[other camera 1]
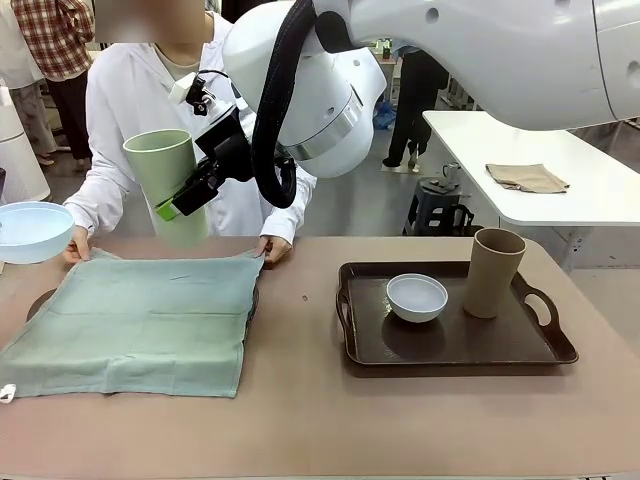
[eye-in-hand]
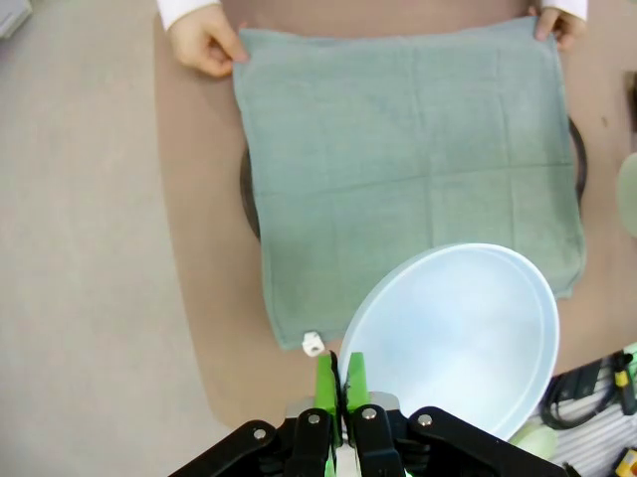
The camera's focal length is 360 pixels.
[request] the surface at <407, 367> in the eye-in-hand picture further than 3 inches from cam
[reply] Yes.
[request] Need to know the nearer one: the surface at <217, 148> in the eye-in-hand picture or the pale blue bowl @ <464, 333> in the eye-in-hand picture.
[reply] In the comparison between the surface at <217, 148> in the eye-in-hand picture and the pale blue bowl @ <464, 333> in the eye-in-hand picture, the closer to the camera is the pale blue bowl @ <464, 333> in the eye-in-hand picture.
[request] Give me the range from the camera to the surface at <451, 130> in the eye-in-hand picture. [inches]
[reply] The camera depth at the surface at <451, 130> in the eye-in-hand picture is 15.6 inches.
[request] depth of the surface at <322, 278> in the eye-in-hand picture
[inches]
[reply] The surface at <322, 278> in the eye-in-hand picture sits 15.7 inches from the camera.
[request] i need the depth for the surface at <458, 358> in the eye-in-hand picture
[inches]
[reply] From the lens, the surface at <458, 358> in the eye-in-hand picture is about 6.2 inches away.
